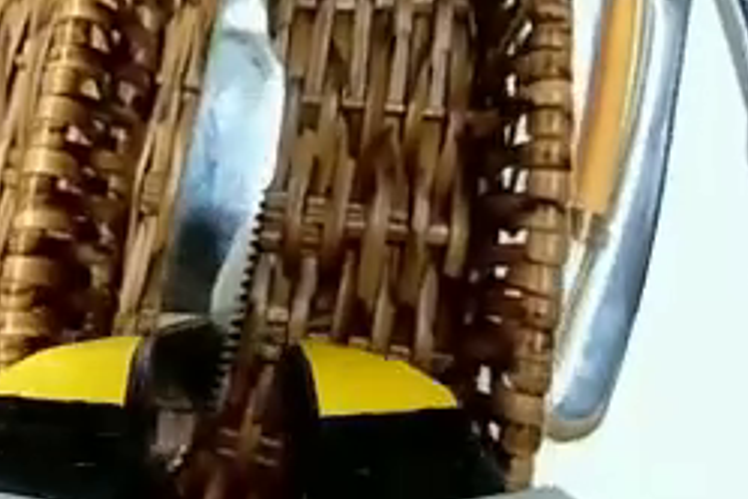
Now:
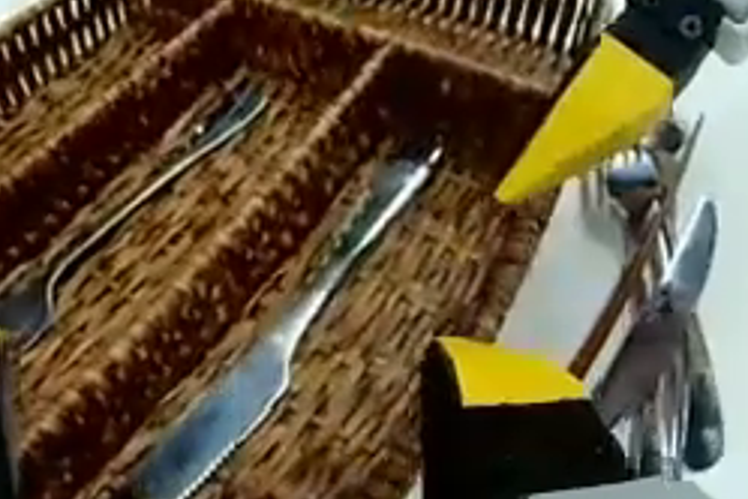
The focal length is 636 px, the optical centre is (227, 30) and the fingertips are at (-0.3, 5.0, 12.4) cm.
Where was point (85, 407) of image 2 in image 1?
[50, 262]
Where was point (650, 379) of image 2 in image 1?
out of view
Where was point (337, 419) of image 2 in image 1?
[374, 89]
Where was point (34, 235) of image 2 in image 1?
out of view
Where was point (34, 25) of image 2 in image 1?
out of view
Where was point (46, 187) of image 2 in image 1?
out of view
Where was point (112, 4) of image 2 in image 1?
out of view
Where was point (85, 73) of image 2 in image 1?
out of view
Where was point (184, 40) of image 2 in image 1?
out of view
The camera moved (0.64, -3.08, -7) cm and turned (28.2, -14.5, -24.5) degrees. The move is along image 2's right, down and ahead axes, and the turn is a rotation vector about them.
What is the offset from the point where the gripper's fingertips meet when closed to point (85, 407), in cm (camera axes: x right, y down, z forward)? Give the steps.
Match in image 1: (50, 262)
Lens distortion: too large to triangulate
Depth: about 15.3 cm
Right of the camera: about -4.0 cm
Down from the camera: about 10.6 cm
Offset = (right, down, depth) - fingertips = (-4.0, 10.6, 15.3) - (-0.3, 5.0, 12.4) = (-3.7, 5.6, 2.9) cm
Between the fingers? no
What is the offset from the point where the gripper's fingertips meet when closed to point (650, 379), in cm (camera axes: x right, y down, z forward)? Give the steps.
Match in image 1: out of view, so can't triangulate
Depth: about 15.5 cm
Right of the camera: about 14.3 cm
Down from the camera: about 11.8 cm
Offset = (right, down, depth) - fingertips = (14.3, 11.8, 15.5) - (-0.3, 5.0, 12.4) = (14.6, 6.8, 3.1) cm
Between the fingers? no
